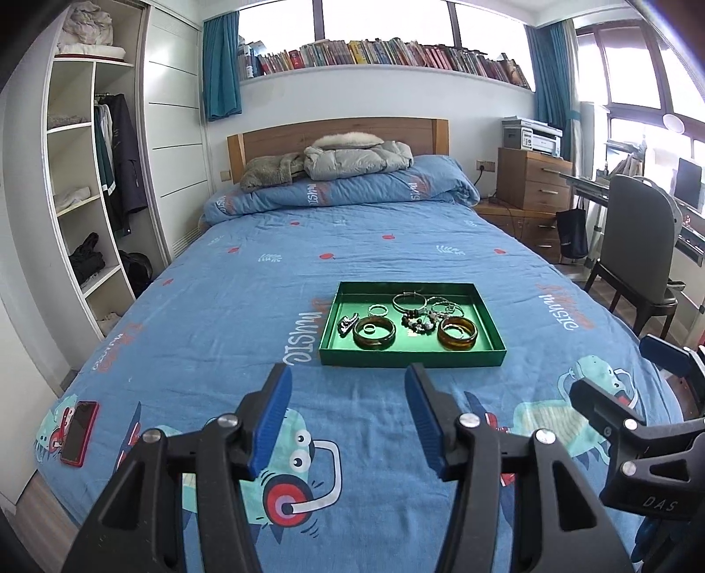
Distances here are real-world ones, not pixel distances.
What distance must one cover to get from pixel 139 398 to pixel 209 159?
1949 millimetres

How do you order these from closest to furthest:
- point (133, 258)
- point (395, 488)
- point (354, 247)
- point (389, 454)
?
point (395, 488) < point (389, 454) < point (354, 247) < point (133, 258)

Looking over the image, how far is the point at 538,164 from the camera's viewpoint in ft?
4.446

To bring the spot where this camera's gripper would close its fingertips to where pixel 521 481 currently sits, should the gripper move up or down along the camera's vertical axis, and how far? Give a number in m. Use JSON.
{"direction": "down", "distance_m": 0.024}

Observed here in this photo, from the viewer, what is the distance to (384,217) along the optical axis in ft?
3.786

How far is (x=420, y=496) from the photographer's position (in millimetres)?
243

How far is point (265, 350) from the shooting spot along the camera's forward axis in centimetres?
46.5

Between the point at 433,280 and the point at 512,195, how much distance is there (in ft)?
5.202

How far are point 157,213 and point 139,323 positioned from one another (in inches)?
38.30

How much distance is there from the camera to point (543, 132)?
51.52 inches

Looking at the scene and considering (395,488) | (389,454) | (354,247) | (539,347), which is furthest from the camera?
(354,247)

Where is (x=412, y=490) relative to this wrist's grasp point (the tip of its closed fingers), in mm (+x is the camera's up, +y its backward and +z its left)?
(-191, -120, -74)

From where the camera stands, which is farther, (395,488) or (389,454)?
(389,454)

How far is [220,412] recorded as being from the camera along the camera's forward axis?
1.158ft

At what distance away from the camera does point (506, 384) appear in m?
0.355

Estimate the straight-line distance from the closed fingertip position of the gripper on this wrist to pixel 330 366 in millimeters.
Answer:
304

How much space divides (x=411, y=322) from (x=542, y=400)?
278 millimetres

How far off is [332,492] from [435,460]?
0.263 metres

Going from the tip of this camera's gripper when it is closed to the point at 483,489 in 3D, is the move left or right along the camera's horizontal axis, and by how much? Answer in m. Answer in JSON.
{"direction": "right", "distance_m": 0.034}

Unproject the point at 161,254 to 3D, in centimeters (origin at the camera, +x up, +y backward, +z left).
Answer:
(25.0, -132.2, 111.6)

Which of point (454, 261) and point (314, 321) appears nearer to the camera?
point (314, 321)

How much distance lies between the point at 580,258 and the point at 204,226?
2.496m

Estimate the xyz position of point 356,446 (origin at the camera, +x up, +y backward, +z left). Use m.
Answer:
(-0.191, -0.310, -0.009)

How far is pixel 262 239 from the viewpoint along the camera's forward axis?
997mm

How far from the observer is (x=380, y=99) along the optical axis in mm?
1521

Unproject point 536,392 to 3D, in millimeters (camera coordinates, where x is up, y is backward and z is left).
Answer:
(-150, -330, -293)
